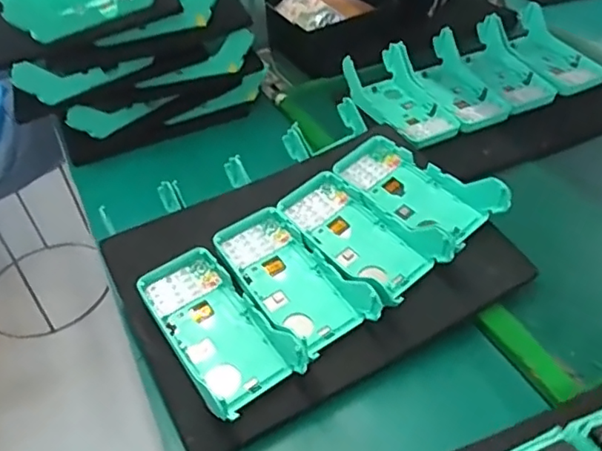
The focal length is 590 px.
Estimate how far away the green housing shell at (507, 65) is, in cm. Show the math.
Opposite edges: (477, 24), (542, 106)
True size ≈ 14.2 cm
Size in the image = √((542 − 477)² + (106 − 24)²) = 105 px
Distance = focal length × true size ÷ size in the image = 590 × 14.2 ÷ 105 = 79.8 cm
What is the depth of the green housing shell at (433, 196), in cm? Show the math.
Opposite edges: (349, 154), (505, 211)
True size ≈ 16.5 cm
Size in the image = √((505 − 349)² + (211 − 154)²) = 166 px
Distance = focal length × true size ÷ size in the image = 590 × 16.5 ÷ 166 = 58.6 cm
